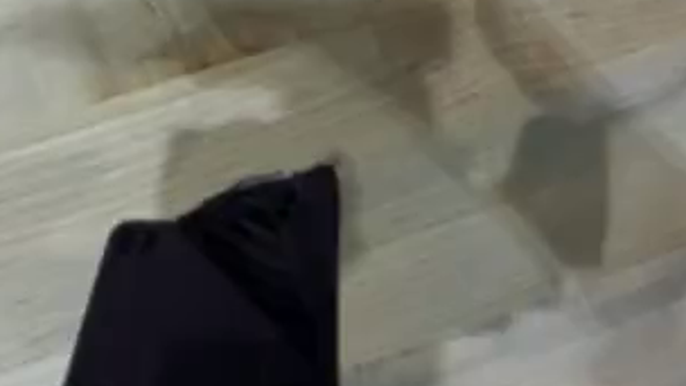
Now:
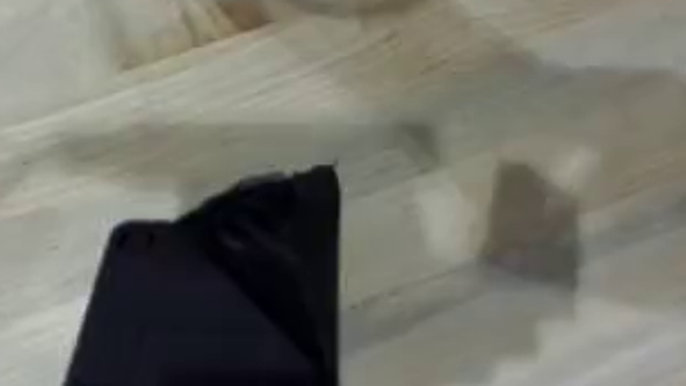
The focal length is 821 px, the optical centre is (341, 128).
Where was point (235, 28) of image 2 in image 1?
[237, 51]
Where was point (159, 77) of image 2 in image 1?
[144, 108]
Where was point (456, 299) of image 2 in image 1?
[472, 362]
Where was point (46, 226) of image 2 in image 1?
[12, 277]
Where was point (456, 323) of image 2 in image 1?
out of view
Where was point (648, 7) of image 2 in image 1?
out of view
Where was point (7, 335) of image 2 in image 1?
out of view
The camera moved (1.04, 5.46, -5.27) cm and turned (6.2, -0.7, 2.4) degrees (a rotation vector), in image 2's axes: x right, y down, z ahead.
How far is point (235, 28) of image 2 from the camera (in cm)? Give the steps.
Same point in image 1: (237, 51)
Lens distortion: small
Corrected for the turn = (237, 51) rotated by (-6.2, 0.7, -2.4) degrees = (246, 144)
Parallax in y = 144 - 28 = 116 px
Pixels from centre = 144 - 128 = 16 px
Depth = (focal length × move down - pixels from centre × move ahead) / parallax = (821 × 5.46 - 16 × (-5.27)) / 116 = (4482.66 - (-84.32)) / 116 = 4566.98 / 116 = 39.4 cm
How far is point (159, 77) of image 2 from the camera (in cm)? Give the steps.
Same point in image 1: (144, 108)
Lens distortion: small
Corrected for the turn = (144, 108) rotated by (-6.2, 0.7, -2.4) degrees = (155, 205)
Parallax in y = 205 - 77 = 128 px
Pixels from centre = 205 - 128 = 77 px
Depth = (focal length × move down - pixels from centre × move ahead) / parallax = (821 × 5.46 - 77 × (-5.27)) / 128 = (4482.66 - (-405.79)) / 128 = 4888.45 / 128 = 38.2 cm
